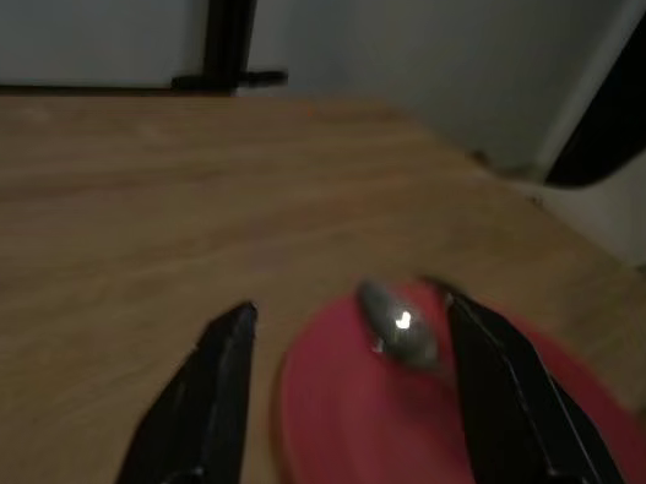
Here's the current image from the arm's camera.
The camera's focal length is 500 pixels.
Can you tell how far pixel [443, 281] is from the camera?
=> 36.8cm
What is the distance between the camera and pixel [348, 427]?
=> 24.1cm
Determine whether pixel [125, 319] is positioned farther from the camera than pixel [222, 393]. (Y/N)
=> Y
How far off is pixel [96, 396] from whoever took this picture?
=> 21.9cm
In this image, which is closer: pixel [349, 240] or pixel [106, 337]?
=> Pixel [106, 337]
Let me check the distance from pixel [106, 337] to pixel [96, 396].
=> 3.7cm
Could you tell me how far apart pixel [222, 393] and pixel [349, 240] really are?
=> 31.0cm
